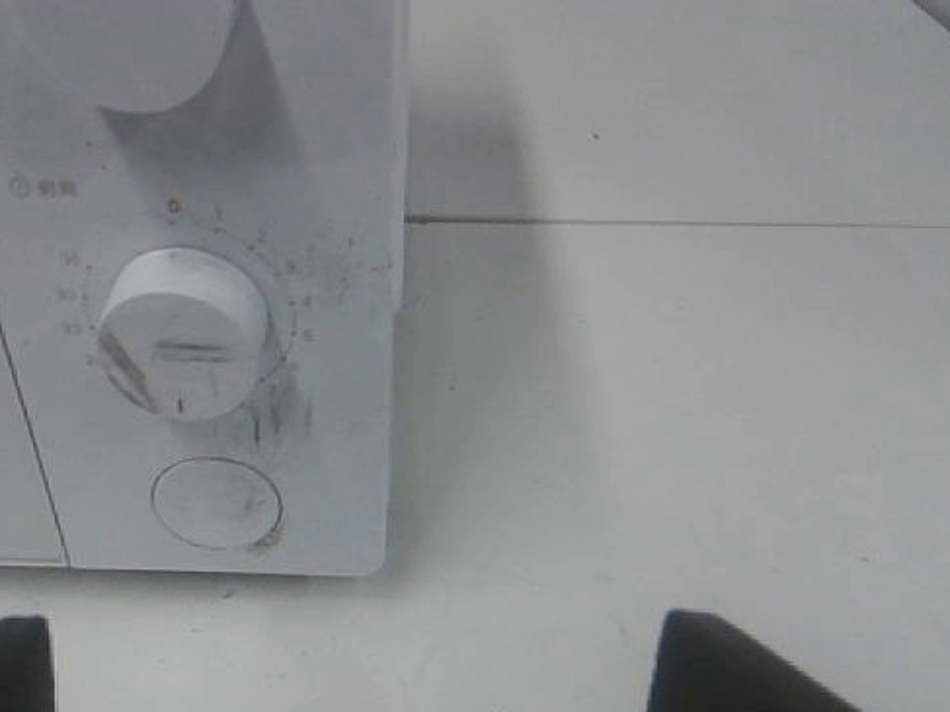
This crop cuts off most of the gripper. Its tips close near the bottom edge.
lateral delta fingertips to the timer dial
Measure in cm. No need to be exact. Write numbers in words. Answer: left three centimetres
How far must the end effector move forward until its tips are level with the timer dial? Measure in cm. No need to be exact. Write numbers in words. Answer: eleven centimetres
